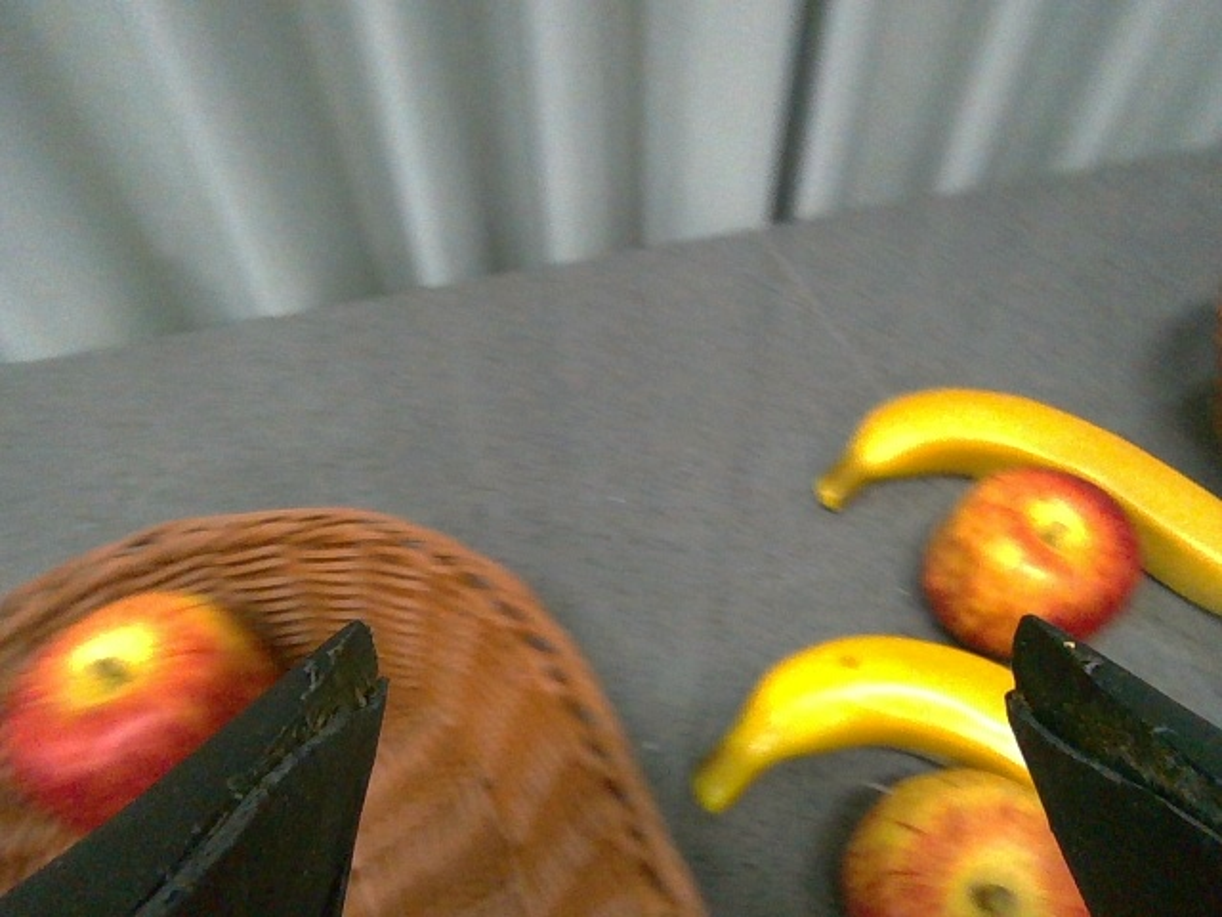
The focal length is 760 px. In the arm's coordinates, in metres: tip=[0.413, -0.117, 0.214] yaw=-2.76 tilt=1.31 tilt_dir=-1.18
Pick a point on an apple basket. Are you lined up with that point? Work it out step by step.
Apple basket: pixel (510, 807)
Where the gripper would land, going straight down: (649, 908)
Offset right in the image ≈ -0.043 m
Offset up in the image ≈ 0.040 m
Image right, in the arm's axes = (cos(yaw), sin(yaw)) = (cos(-2.76), sin(-2.76)) = (-0.928, -0.372)
Image up, in the arm's axes = (-sin(yaw), cos(yaw)) = (0.372, -0.928)
Move = offset right × image right + offset up × image up = -0.043 × (-0.928, -0.372) + 0.040 × (0.372, -0.928) = (0.055, -0.021) m
Goal = tip + move = (0.413, -0.117) + (0.055, -0.021) = (0.468, -0.138) m
Distance to move = √(0.055² + (-0.021)²) = 0.059 m
Lined up (within 0.02 m)? 0.059 ≥ 0.02, so no
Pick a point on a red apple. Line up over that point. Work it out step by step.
Red apple: pixel (957, 841)
Where the gripper would land, going straight down: (649, 908)
Offset right in the image ≈ 0.085 m
Offset up in the image ≈ 0.018 m
Image right, in the arm's axes = (cos(yaw), sin(yaw)) = (cos(-2.76), sin(-2.76)) = (-0.928, -0.372)
Image up, in the arm's axes = (-sin(yaw), cos(yaw)) = (0.372, -0.928)
Move = offset right × image right + offset up × image up = 0.085 × (-0.928, -0.372) + 0.018 × (0.372, -0.928) = (-0.072, -0.048) m
Goal = tip + move = (0.413, -0.117) + (-0.072, -0.048) = (0.341, -0.165) m
Distance to move = √((-0.072)² + (-0.048)²) = 0.087 m
Lined up before the move (within 0.02 m)? 0.087 ≥ 0.02, so no
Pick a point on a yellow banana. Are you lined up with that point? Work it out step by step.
Yellow banana: pixel (927, 698)
Where the gripper would land, going straight down: (649, 908)
Offset right in the image ≈ 0.098 m
Offset up in the image ≈ 0.074 m
Image right, in the arm's axes = (cos(yaw), sin(yaw)) = (cos(-2.76), sin(-2.76)) = (-0.928, -0.372)
Image up, in the arm's axes = (-sin(yaw), cos(yaw)) = (0.372, -0.928)
Move = offset right × image right + offset up × image up = 0.098 × (-0.928, -0.372) + 0.074 × (0.372, -0.928) = (-0.063, -0.105) m
Goal = tip + move = (0.413, -0.117) + (-0.063, -0.105) = (0.350, -0.222) m
Distance to move = √((-0.063)² + (-0.105)²) = 0.122 m
Lined up (within 0.02 m)? 0.122 ≥ 0.02, so no
